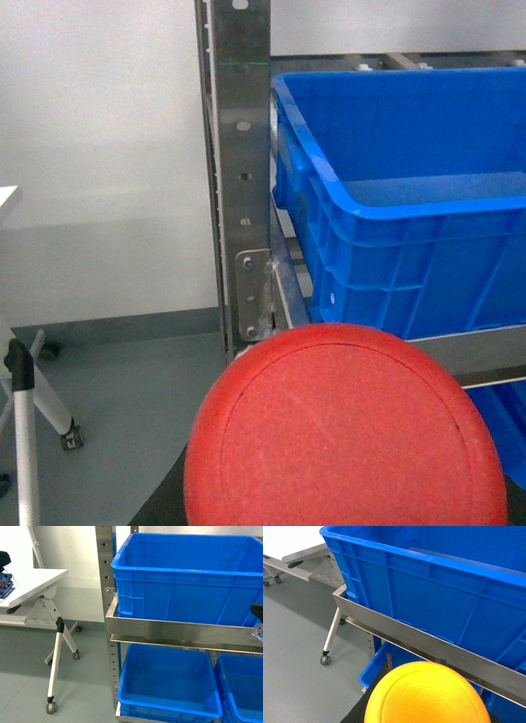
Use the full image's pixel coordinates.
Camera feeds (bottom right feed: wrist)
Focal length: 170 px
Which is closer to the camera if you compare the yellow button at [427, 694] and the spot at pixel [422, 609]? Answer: the yellow button at [427, 694]
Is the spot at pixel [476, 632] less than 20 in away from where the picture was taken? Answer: yes
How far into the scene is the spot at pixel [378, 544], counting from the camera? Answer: 236 mm
